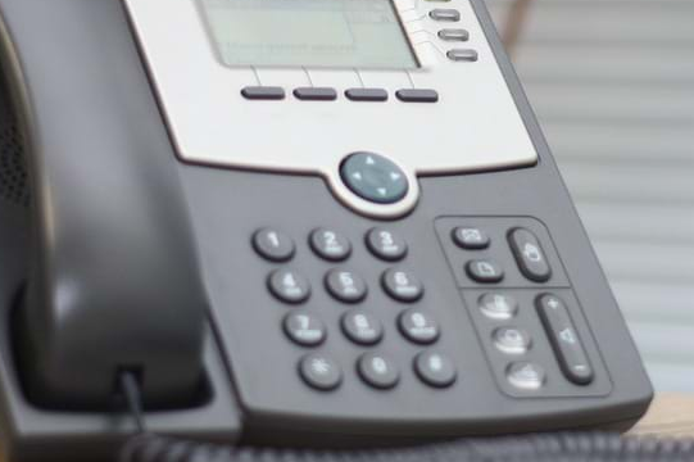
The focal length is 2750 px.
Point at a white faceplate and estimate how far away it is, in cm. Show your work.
Pixel: (318, 125)
Edge pixels: (134, 28), (527, 131)
Apparent span = √((527 - 134)² + (131 - 28)²) = 406 px
Physical span ≈ 12.6 cm
Depth = focal length × physical span / apparent span = 2750 × 12.6 / 406 = 85.3 cm
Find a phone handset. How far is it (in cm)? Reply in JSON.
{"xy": [68, 149], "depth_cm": 76.5}
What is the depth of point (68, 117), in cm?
77.3
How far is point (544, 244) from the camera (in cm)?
83.9
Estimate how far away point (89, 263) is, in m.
0.747
